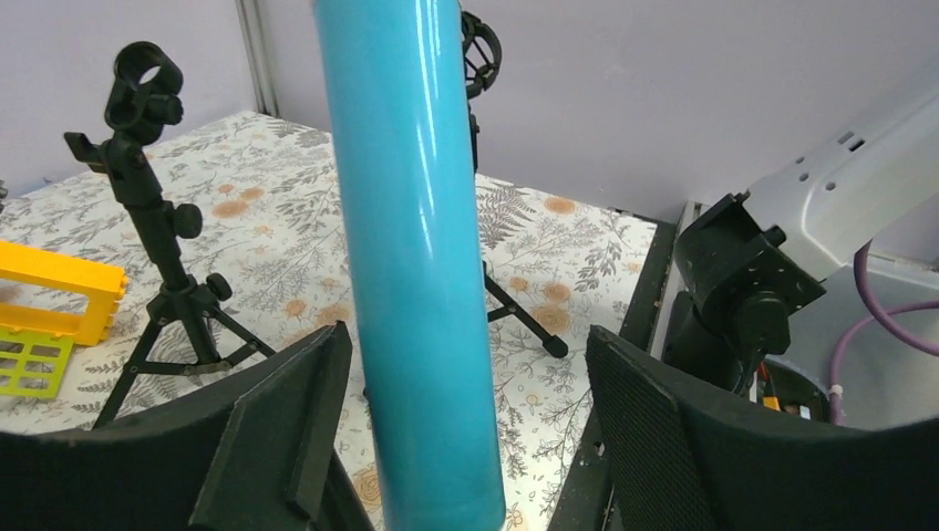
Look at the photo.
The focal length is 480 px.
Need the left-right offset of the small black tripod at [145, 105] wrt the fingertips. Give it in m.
Left: 0.179 m
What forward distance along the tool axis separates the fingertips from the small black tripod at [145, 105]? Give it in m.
0.156 m
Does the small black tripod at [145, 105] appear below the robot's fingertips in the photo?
No
